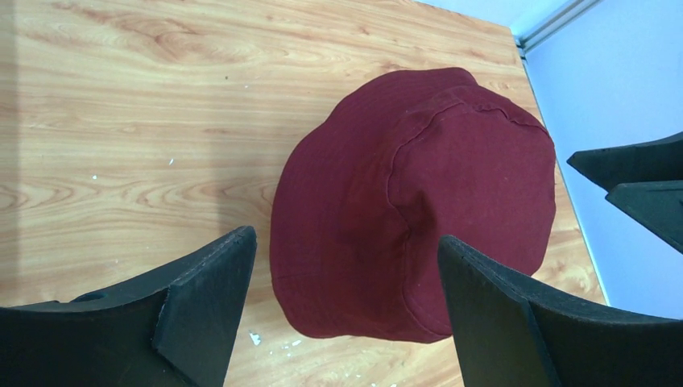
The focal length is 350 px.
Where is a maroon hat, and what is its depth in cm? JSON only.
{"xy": [423, 164], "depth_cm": 19.4}
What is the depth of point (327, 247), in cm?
23.6
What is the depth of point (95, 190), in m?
0.305
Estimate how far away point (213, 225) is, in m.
0.343
